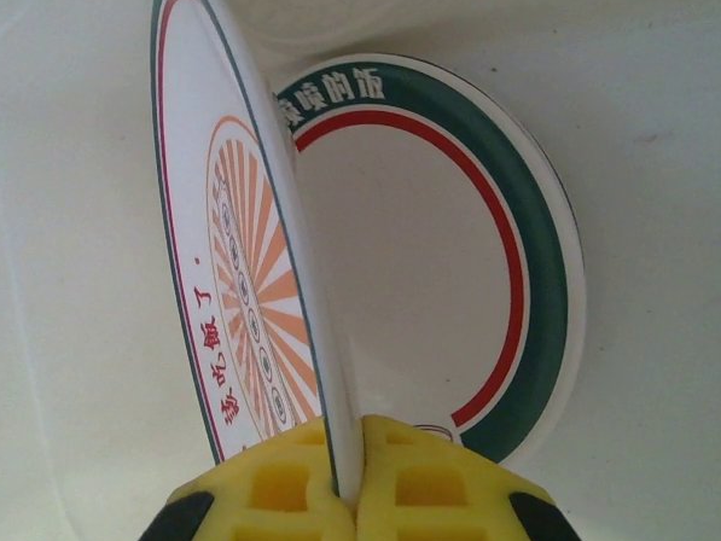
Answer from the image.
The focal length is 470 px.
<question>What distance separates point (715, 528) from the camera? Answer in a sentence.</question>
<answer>Point (715, 528) lies at roughly 160 mm from the camera.</answer>
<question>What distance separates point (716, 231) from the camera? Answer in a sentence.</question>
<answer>Point (716, 231) lies at roughly 144 mm from the camera.</answer>
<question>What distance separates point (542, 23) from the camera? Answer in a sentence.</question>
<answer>Point (542, 23) lies at roughly 156 mm from the camera.</answer>
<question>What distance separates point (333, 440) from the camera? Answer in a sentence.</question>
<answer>Point (333, 440) lies at roughly 64 mm from the camera.</answer>
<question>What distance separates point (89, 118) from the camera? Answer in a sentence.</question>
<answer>Point (89, 118) lies at roughly 195 mm from the camera.</answer>
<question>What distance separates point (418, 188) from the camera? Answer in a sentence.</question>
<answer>Point (418, 188) lies at roughly 185 mm from the camera.</answer>
